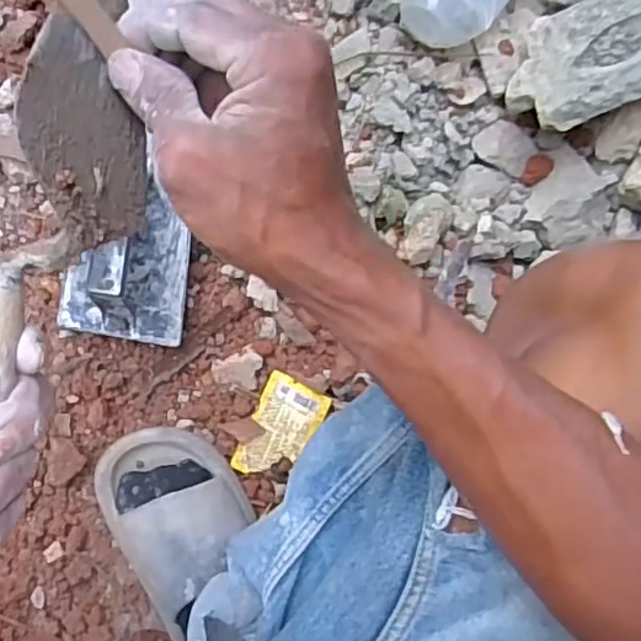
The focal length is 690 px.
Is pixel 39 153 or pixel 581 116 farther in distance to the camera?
pixel 581 116

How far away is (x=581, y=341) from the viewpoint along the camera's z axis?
14.76 inches

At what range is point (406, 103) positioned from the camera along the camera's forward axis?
65.3cm

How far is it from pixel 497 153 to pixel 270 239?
0.431m

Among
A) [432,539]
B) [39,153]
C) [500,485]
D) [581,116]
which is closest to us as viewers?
[39,153]

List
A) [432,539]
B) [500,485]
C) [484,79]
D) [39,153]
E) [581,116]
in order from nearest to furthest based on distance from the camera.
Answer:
[39,153] < [500,485] < [432,539] < [581,116] < [484,79]

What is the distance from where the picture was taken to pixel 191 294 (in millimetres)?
635

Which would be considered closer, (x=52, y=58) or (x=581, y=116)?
(x=52, y=58)

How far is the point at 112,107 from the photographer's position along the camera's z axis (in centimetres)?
30.2

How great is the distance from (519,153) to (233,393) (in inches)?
13.60

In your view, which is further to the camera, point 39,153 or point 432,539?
point 432,539

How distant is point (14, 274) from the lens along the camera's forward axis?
28.1cm

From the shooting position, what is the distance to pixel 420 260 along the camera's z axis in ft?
2.056

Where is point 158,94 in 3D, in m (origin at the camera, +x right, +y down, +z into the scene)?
(-0.070, -0.097, 0.292)

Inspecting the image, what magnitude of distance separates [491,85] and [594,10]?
0.098 m

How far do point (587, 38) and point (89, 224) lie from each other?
50.5 centimetres

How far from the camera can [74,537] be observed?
60.7cm

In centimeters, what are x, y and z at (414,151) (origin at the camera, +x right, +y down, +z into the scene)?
(8.5, -15.7, 66.2)

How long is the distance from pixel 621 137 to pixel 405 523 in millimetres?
422

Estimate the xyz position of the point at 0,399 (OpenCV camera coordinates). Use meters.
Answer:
(-0.130, 0.032, 0.269)

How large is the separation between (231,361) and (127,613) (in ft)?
0.808

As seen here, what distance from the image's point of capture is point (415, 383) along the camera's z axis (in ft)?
1.018

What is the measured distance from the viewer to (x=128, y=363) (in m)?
0.636
